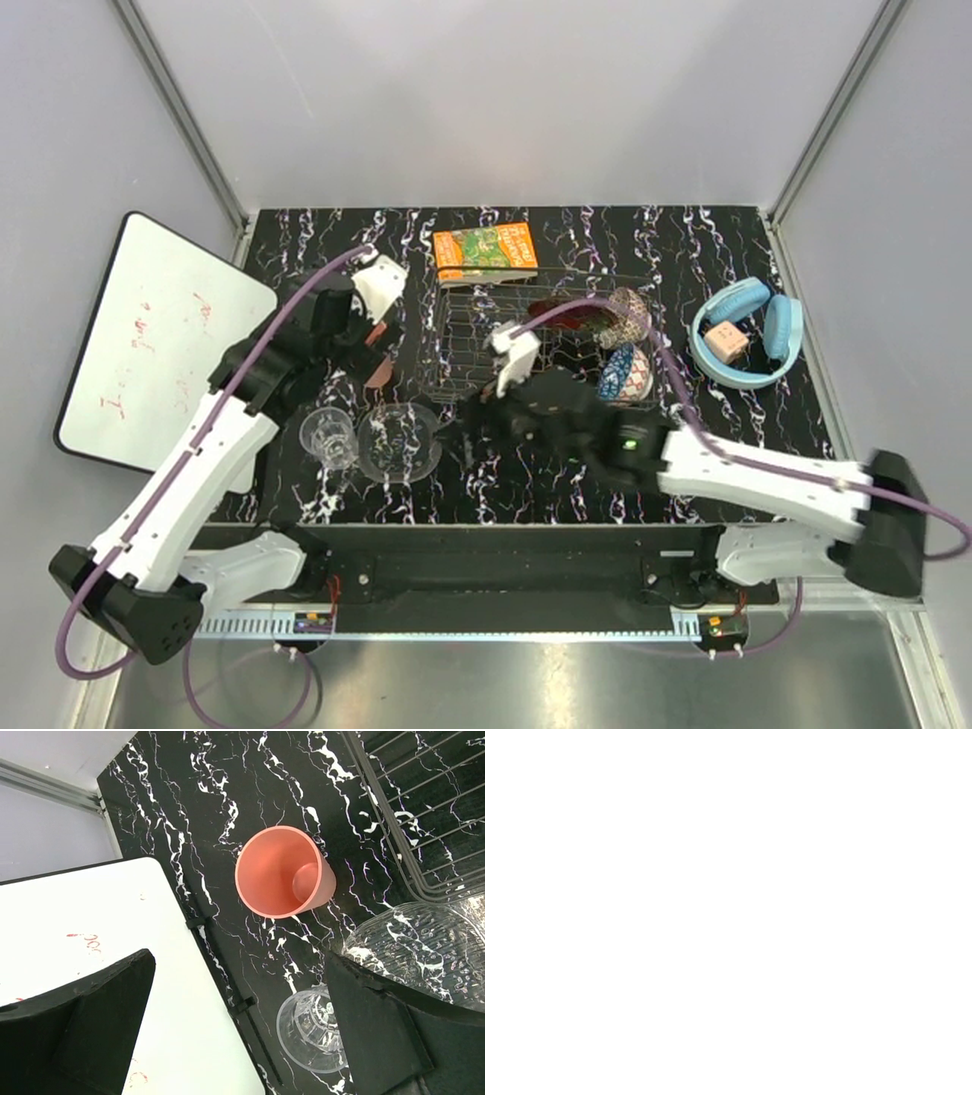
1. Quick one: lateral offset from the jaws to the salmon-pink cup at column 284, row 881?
2.1 inches right.
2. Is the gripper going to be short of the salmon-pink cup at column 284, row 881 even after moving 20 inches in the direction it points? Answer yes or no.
No.
